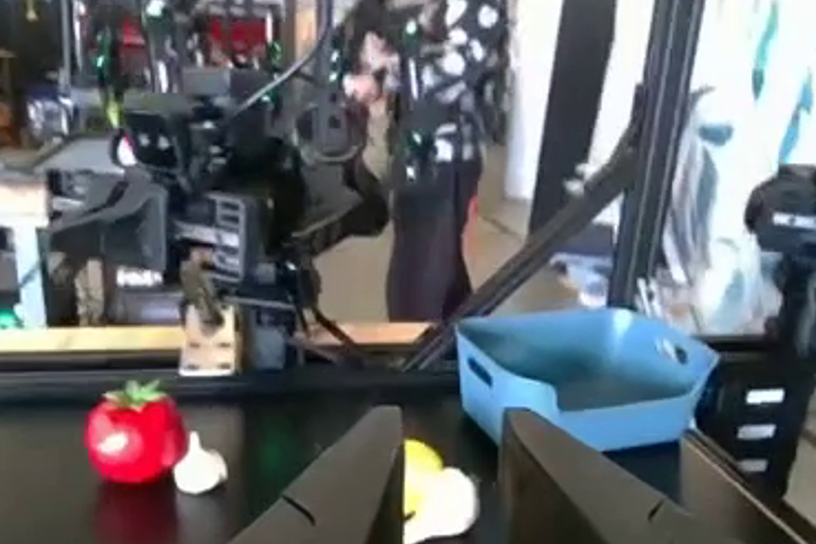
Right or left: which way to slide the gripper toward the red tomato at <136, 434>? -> Easy: left.
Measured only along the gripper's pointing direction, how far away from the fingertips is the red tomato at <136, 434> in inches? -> 13.3 inches along the approach axis.
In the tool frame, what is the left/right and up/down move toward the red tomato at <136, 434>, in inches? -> Move 7.4 inches left and 7.4 inches down.
